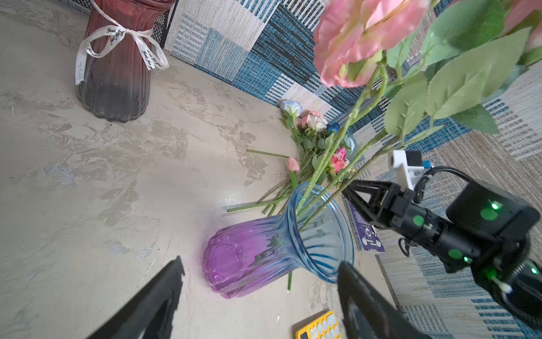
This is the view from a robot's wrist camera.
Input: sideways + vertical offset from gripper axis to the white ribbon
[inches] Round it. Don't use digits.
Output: Seven inches to the left, five inches up
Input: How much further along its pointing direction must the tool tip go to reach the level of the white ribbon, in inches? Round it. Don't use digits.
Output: Eight inches
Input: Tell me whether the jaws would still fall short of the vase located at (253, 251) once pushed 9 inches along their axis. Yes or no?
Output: No
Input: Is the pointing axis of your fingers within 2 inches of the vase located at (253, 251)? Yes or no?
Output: No
